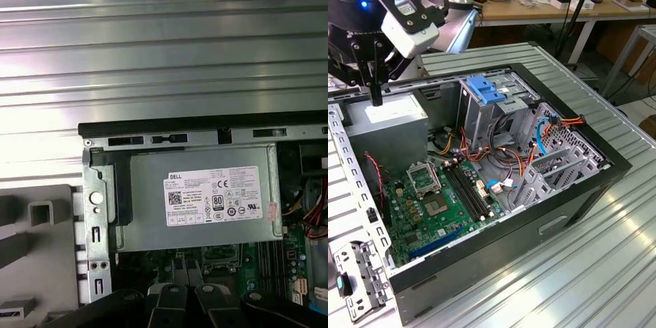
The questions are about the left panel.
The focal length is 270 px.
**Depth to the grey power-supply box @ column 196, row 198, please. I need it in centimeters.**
21.5 cm

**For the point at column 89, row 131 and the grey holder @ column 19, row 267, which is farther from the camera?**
the grey holder @ column 19, row 267

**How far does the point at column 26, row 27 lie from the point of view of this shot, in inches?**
15.2 in

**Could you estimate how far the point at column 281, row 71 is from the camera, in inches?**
15.2 in

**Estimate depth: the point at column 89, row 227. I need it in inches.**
7.8 in

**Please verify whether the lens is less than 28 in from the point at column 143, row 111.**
yep

